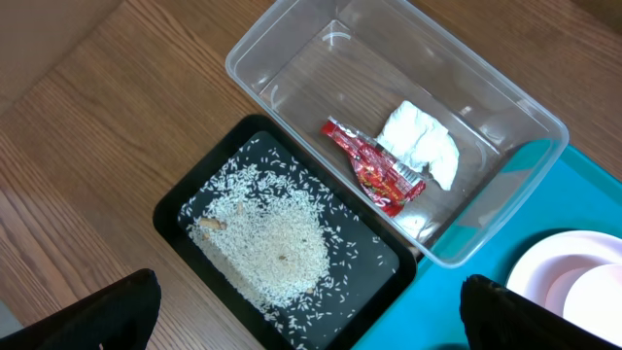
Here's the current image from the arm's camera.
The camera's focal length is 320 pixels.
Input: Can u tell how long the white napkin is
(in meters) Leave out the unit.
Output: 0.099
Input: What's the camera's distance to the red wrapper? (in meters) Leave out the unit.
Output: 0.362
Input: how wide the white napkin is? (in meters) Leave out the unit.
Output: 0.062
